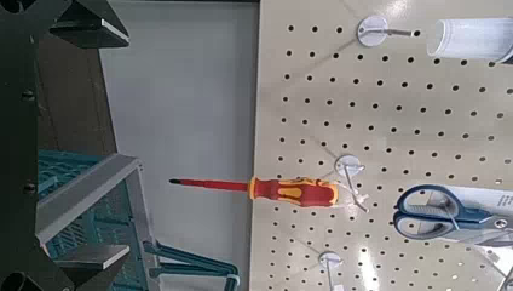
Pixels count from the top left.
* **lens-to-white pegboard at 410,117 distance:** 332 millimetres
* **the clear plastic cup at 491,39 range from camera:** 209 millimetres
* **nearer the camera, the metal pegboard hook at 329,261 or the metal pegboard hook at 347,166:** the metal pegboard hook at 347,166
